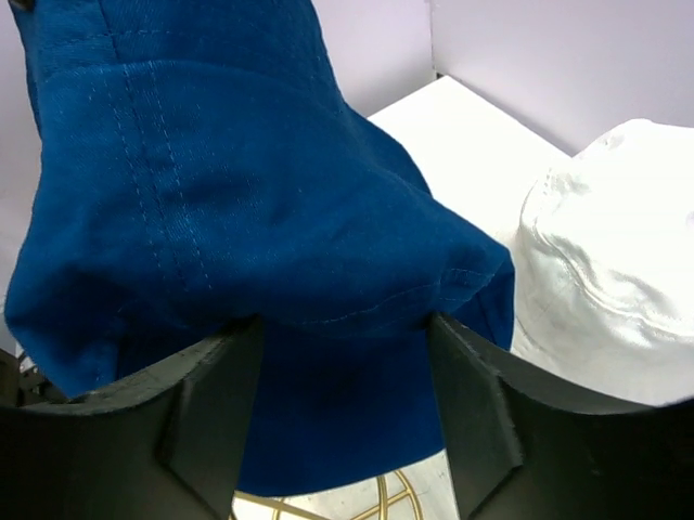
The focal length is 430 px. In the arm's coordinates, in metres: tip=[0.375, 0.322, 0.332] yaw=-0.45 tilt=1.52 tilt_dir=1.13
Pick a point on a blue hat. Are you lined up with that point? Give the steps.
Blue hat: at (215, 189)
Going straight down, the gripper lands at: (336, 312)
Offset right in the picture ≈ -0.015 m
Offset up in the picture ≈ 0.002 m
Picture right, in the arm's axes = (cos(yaw), sin(yaw)) = (cos(-0.45), sin(-0.45)) = (0.900, -0.435)
Picture up, in the arm's axes = (-sin(yaw), cos(yaw)) = (0.435, 0.900)
Move = offset right × picture right + offset up × picture up = -0.015 × (0.900, -0.435) + 0.002 × (0.435, 0.900) = (-0.013, 0.008) m
Goal = tip + move = (0.375, 0.322) + (-0.013, 0.008) = (0.362, 0.330) m
Distance to move = √((-0.013)² + 0.008²) = 0.015 m
Lined up (within 0.02 m)? 0.015 < 0.02, so yes
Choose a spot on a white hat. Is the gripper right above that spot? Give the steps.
White hat: at (603, 244)
Going straight down, the gripper lands at: (336, 312)
Offset right in the picture ≈ 0.137 m
Offset up in the picture ≈ 0.083 m
Picture right, in the arm's axes = (cos(yaw), sin(yaw)) = (cos(-0.45), sin(-0.45)) = (0.900, -0.435)
Picture up, in the arm's axes = (-sin(yaw), cos(yaw)) = (0.435, 0.900)
Move = offset right × picture right + offset up × picture up = 0.137 × (0.900, -0.435) + 0.083 × (0.435, 0.900) = (0.159, 0.015) m
Goal = tip + move = (0.375, 0.322) + (0.159, 0.015) = (0.534, 0.337) m
Distance to move = √(0.159² + 0.015²) = 0.160 m
Lined up (within 0.02 m)? 0.160 ≥ 0.02, so no
